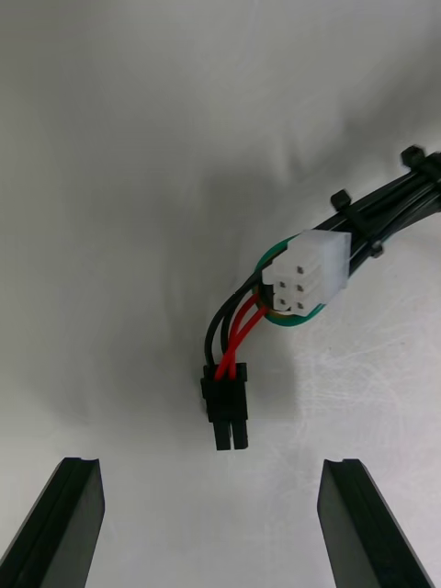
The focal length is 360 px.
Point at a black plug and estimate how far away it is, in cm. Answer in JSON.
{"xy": [227, 405], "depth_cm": 11.3}
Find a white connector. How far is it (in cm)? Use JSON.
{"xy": [310, 270], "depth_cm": 7.5}
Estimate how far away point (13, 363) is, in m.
0.115
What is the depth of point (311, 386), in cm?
12.5
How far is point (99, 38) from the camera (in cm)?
9.9
